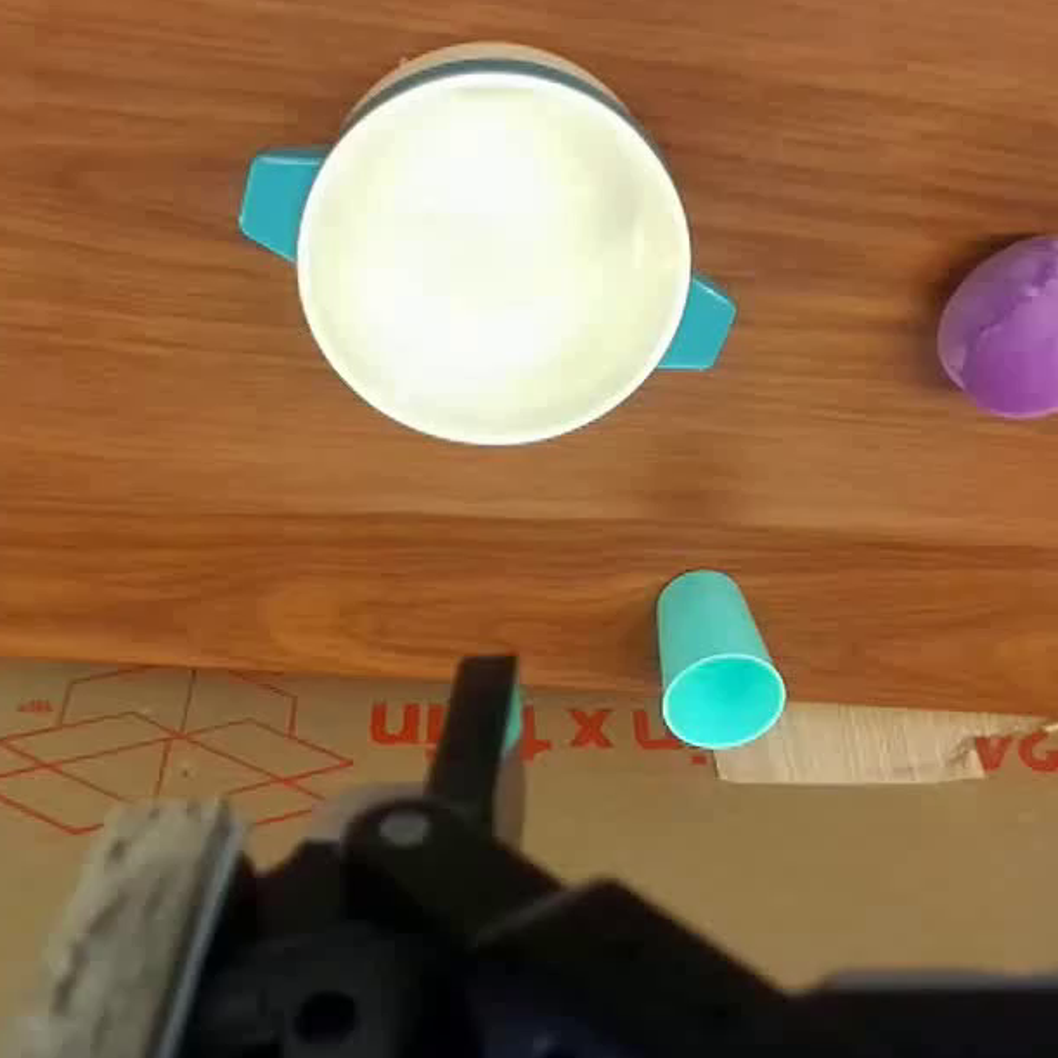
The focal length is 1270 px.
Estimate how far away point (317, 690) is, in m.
0.58
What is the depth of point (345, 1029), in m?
0.10
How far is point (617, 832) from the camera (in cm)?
56.5
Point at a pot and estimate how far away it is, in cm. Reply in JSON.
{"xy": [496, 258], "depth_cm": 43.6}
